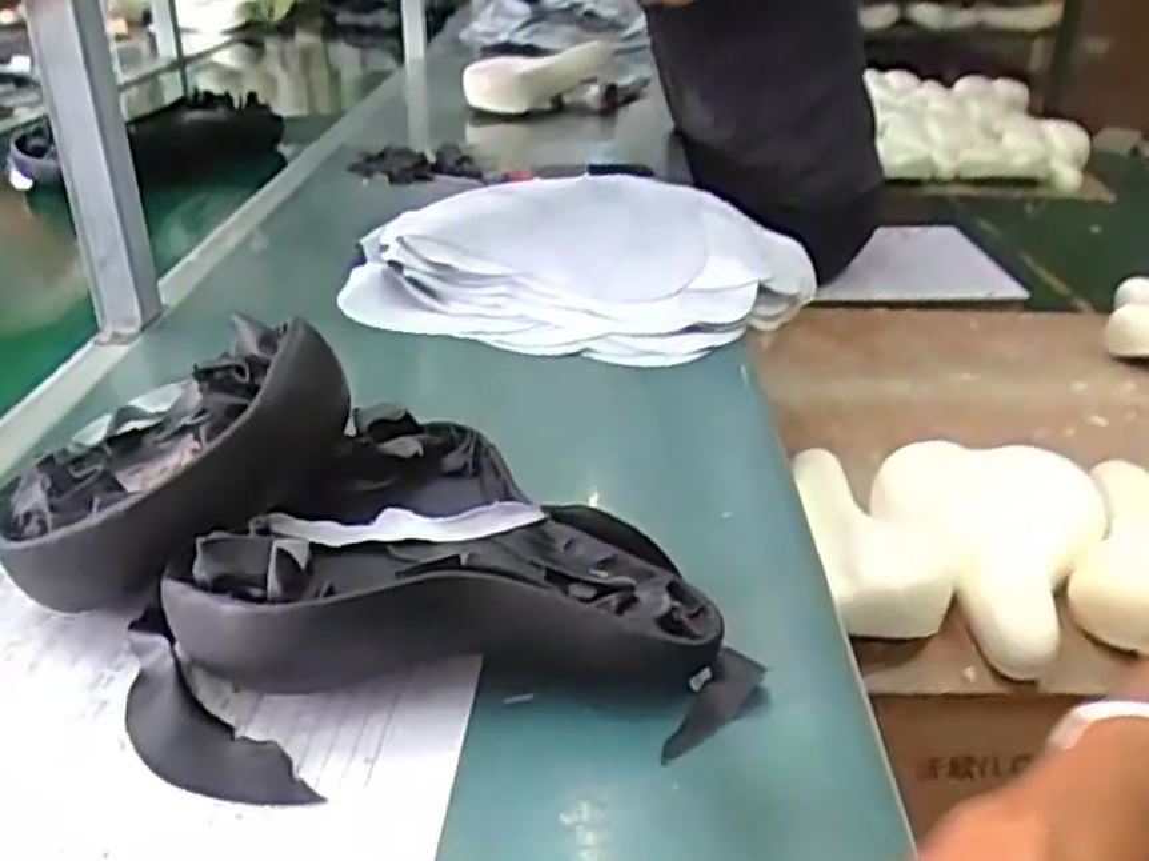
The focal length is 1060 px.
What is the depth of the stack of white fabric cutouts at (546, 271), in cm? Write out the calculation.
Edges: (358, 244), (816, 292)
Physical size: about 42.7 cm
Apparent size = sqrt((816 - 358)^2 + (292 - 244)^2) = 461 px
Depth = focal length * physical size / apparent size = 1060 * 42.7 / 461 = 98.2 cm
